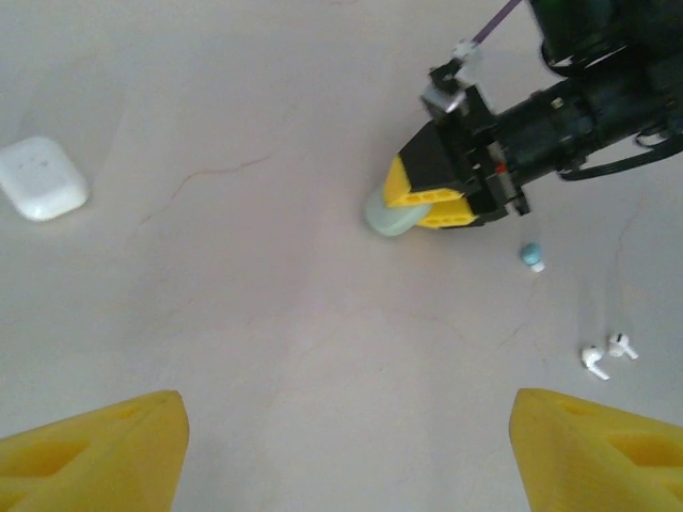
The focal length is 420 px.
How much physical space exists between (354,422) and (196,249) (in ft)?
0.552

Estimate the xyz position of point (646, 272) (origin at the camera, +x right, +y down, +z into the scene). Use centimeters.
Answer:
(32.5, 1.8, 44.4)

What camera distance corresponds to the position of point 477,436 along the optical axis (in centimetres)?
31.0

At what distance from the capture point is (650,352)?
397 millimetres

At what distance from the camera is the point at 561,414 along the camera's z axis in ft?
0.251

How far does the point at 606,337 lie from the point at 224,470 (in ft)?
1.151

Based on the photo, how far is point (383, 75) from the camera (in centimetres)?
45.5

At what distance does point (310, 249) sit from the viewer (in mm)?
337

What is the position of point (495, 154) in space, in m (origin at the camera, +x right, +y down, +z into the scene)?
(0.105, -0.069, 0.285)

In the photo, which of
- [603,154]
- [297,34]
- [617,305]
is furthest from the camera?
[603,154]

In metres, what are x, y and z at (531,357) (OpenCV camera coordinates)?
(0.161, 0.087, 0.354)

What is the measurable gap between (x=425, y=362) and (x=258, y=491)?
0.485ft

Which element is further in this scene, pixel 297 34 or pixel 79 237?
pixel 297 34

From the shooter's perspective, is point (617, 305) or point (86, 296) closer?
point (86, 296)

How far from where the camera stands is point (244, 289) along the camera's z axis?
1.006ft

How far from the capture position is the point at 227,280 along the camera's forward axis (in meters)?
0.306

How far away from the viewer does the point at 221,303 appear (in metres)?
0.297

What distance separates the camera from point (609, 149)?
523 mm

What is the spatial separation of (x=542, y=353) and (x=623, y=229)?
20.9 cm

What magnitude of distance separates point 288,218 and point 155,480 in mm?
272

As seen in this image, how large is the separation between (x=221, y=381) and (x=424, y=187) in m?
0.192

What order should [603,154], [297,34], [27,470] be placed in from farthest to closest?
1. [603,154]
2. [297,34]
3. [27,470]

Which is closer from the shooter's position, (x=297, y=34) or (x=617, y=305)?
(x=617, y=305)
